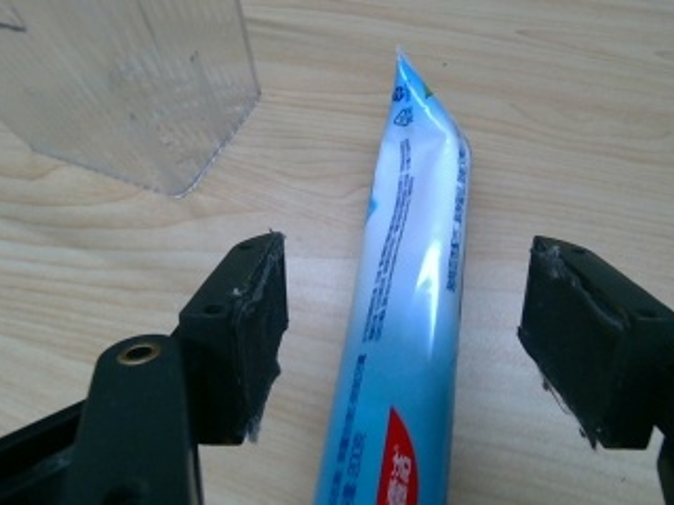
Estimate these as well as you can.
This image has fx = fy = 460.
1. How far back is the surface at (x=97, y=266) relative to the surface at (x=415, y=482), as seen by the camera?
9.0 cm.
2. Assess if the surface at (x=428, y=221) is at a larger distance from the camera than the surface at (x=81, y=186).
No.
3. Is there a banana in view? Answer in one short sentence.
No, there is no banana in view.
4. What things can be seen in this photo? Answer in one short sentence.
There is a blue and white tube, a clear plastic container and two black gripper jaws over a light wood-grain surface.
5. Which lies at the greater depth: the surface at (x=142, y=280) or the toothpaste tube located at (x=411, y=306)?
The surface at (x=142, y=280).
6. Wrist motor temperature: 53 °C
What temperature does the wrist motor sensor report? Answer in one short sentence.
The wrist motor temperature is 53 °C.
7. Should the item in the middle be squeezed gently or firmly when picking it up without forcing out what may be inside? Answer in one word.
Gently
